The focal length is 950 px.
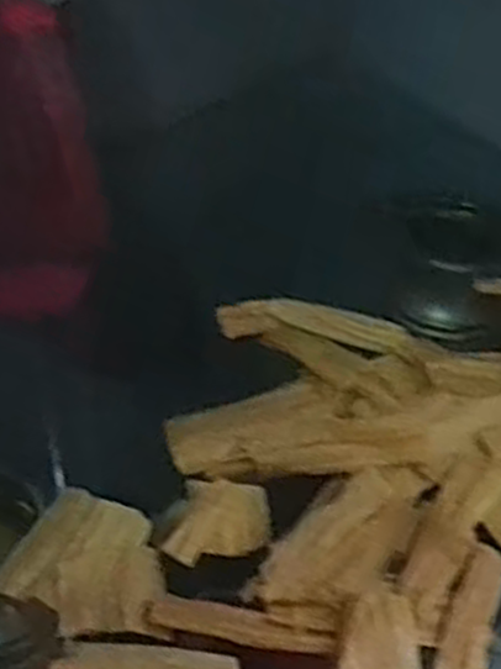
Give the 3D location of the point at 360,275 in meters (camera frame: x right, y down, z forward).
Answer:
(0.078, -0.040, 0.685)

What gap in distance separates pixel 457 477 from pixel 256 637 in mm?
118

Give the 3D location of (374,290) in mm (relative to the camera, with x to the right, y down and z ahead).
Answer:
(88, -30, 687)

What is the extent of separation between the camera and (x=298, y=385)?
47.7 centimetres

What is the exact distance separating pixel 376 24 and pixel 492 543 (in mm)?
362

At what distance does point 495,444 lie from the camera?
44.1 centimetres

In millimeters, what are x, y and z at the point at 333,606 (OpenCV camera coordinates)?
(34, 111, 381)

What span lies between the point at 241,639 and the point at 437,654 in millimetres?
78

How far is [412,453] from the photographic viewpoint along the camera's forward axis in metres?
0.432

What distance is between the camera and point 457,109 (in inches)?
24.70

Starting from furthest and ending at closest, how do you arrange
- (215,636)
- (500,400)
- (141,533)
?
(500,400), (141,533), (215,636)

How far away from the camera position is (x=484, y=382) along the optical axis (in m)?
0.468

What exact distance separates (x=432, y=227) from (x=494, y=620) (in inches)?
11.90

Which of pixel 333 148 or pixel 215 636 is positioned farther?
pixel 333 148

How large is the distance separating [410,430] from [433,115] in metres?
0.275

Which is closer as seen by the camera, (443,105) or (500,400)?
(500,400)

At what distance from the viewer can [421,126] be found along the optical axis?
25.22 inches

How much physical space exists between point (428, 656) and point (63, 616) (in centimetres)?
14.7

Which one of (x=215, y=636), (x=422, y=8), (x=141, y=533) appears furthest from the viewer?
(x=422, y=8)

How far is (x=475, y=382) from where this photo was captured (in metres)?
0.467

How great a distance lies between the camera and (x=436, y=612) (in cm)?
38.0

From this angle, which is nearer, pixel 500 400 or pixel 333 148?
pixel 500 400

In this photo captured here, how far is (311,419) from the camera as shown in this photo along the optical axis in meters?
0.455
